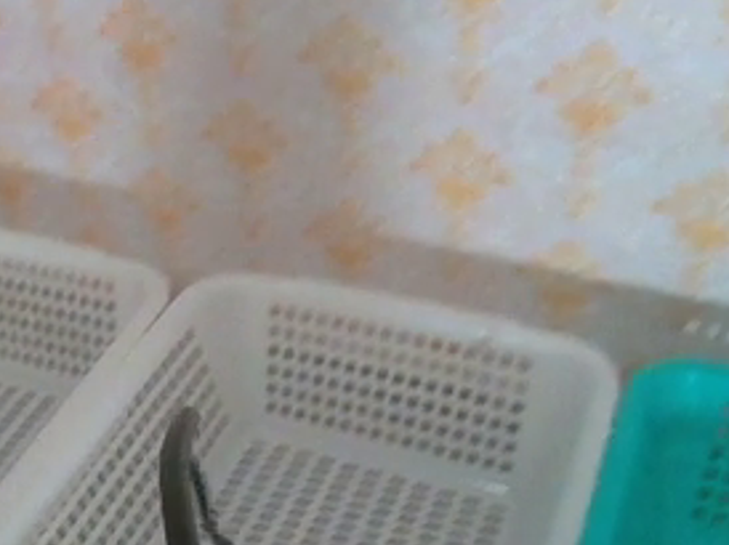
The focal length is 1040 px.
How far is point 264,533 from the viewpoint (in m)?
0.613

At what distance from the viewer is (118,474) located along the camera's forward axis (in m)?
0.566

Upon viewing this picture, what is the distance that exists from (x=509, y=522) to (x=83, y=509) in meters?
0.250

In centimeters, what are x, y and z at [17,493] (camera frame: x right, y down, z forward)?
(-17.7, 11.2, 50.7)

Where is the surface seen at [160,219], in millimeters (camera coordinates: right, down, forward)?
(-150, -38, 758)

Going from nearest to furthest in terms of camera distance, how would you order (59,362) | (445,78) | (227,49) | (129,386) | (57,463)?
(57,463) → (129,386) → (445,78) → (227,49) → (59,362)

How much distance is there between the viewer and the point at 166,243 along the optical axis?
76.9 centimetres

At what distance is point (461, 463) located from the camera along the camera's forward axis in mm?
646

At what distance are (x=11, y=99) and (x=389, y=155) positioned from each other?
0.290 metres

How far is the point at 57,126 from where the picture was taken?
744 mm

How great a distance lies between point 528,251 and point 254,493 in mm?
226

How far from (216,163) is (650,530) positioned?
359 mm

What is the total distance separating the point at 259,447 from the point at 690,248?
11.20 inches

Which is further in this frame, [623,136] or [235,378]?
[235,378]

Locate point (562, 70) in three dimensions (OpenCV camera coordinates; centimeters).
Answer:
(10.4, -10.7, 59.3)

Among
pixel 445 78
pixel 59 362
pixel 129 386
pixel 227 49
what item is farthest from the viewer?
pixel 59 362

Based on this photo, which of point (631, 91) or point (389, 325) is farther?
point (389, 325)

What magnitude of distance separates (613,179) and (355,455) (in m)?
0.225

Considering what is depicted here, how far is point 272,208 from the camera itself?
2.348 ft

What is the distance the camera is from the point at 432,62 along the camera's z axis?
2.024ft

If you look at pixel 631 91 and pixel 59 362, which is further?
pixel 59 362

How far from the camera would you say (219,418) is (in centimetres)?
66.2

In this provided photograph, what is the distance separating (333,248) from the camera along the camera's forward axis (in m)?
0.715
